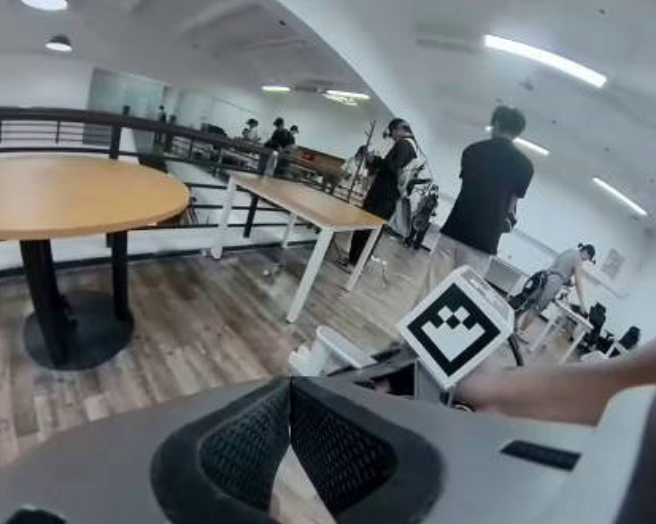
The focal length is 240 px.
[INFO] the spot at (x=185, y=46) distance to camera (metres): 4.42
[INFO] farther object (the spot at (x=499, y=258) | the spot at (x=138, y=189)): spot at (x=499, y=258)
[INFO] range to the spot at (x=288, y=281) (metres): 2.05
[INFO] camera range to the spot at (x=428, y=148) (metres): 5.28
[INFO] Euclidean the spot at (x=443, y=159)–the spot at (x=499, y=258) (metres): 2.60
[INFO] the spot at (x=443, y=159) depth (from camera) (metres): 5.37
[INFO] the spot at (x=447, y=123) camera range (metres): 5.16
